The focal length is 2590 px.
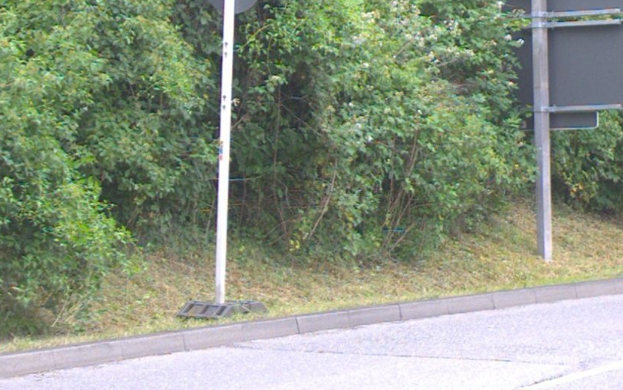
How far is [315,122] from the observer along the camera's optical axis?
2599cm

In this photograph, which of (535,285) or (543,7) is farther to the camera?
(543,7)

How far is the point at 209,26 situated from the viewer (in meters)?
23.3

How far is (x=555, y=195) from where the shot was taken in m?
32.0

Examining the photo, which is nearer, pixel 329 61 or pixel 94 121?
pixel 94 121

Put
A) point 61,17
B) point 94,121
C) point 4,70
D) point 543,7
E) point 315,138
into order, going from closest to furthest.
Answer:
point 4,70, point 61,17, point 94,121, point 315,138, point 543,7

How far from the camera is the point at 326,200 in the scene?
85.0 feet

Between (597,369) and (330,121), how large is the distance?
24.4 feet

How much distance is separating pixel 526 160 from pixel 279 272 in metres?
4.60

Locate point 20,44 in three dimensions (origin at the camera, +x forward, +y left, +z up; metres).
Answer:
(18.22, 2.05, 1.05)

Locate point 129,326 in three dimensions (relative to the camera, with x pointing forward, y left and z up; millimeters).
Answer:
(20341, 1427, -1021)

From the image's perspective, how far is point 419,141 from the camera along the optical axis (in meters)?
27.3

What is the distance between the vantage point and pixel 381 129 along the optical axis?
2463cm

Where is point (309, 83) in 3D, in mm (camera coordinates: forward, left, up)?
(26080, 22, 1109)

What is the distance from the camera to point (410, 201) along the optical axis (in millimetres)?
27143

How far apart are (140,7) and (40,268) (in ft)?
12.2

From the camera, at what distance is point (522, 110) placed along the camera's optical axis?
29888 millimetres

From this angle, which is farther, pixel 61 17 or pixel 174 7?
pixel 174 7

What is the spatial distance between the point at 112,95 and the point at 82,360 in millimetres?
3516

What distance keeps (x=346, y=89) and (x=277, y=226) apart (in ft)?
6.54

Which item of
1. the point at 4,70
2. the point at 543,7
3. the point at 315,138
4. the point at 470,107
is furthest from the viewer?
the point at 543,7

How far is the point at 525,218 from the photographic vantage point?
101 feet

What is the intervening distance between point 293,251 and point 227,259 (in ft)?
4.57
